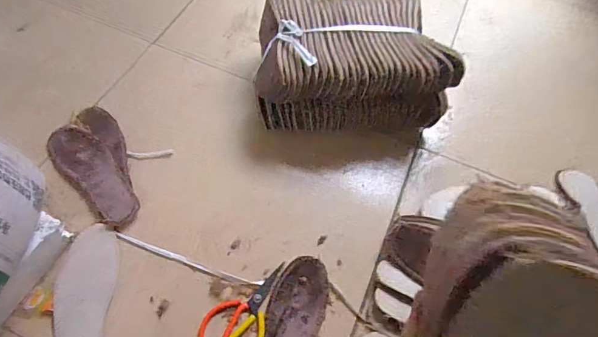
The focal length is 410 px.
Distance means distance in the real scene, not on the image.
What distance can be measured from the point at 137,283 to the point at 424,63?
585 mm

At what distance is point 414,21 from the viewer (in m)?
0.77

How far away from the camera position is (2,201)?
45.9cm

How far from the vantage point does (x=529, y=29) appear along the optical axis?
104.2 centimetres

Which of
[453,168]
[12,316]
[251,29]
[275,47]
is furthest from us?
[251,29]

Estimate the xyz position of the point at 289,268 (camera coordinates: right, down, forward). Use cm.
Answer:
(-1.8, 15.6, 64.4)

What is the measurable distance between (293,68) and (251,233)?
0.28 meters

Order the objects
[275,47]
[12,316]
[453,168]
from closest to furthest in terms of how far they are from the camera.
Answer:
[12,316], [275,47], [453,168]

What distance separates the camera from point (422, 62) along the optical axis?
2.346ft

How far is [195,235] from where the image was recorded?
0.66 metres

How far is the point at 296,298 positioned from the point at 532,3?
961 millimetres

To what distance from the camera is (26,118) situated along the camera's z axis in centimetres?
68.8

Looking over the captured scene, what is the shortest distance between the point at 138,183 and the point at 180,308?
0.753 feet

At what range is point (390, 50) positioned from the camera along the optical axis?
2.371 ft

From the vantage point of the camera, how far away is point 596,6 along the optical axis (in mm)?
1118

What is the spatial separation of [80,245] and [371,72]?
549 millimetres

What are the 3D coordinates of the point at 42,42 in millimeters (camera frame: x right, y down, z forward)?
(-528, -260, 783)

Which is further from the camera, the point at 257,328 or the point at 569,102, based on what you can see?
the point at 569,102

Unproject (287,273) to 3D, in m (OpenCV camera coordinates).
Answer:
(-0.020, 0.163, 0.639)

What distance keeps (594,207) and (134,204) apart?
30.31 inches

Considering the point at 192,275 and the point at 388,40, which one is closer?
the point at 192,275

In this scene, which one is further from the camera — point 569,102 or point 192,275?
point 569,102

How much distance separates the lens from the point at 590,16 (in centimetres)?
108.9
